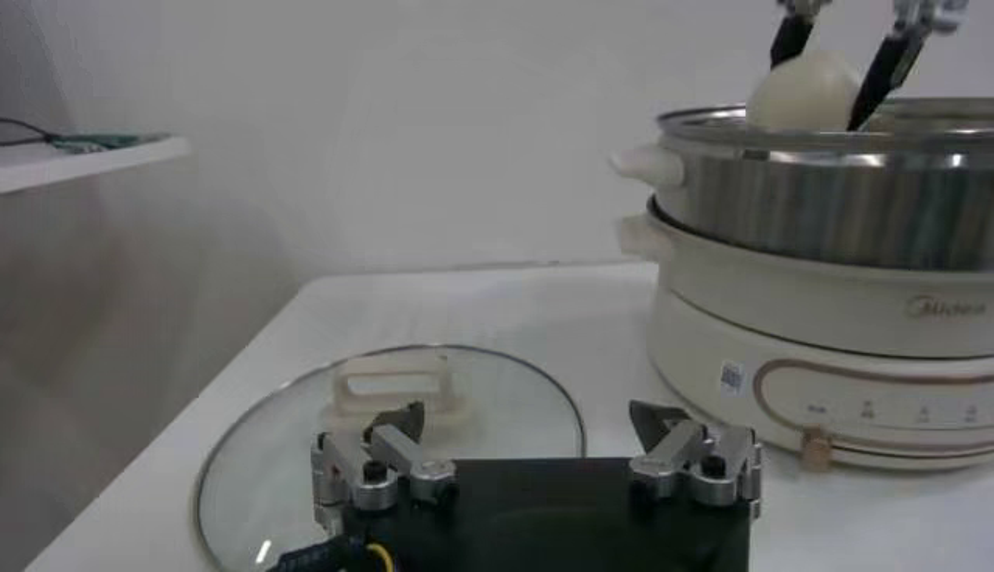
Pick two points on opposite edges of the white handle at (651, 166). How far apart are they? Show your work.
Physical span ≈ 5.2 cm
Edge pixels: (611, 166), (682, 166)
Apparent span = 682 - 611 = 71 px
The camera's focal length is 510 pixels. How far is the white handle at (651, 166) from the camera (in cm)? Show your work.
Depth = focal length · physical span / apparent span = 510 · 5.2 / 71 = 37.4 cm
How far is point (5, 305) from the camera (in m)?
0.767
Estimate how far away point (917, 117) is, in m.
0.450
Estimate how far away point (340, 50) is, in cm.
63.5
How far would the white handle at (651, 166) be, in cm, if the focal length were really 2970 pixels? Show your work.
Depth = focal length · physical span / apparent span = 2970 · 5.2 / 71 = 217.5 cm
